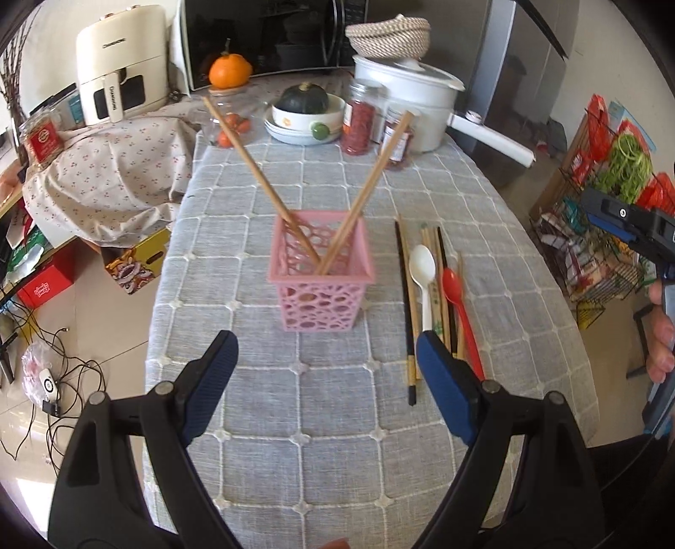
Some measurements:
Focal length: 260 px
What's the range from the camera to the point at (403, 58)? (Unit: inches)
About 14.8 in.
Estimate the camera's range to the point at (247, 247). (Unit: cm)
About 31.8 cm.
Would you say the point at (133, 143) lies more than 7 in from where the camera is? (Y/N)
Y.
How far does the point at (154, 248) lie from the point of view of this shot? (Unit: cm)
About 57.3 cm.
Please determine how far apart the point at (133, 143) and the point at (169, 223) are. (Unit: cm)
About 23.5 cm.
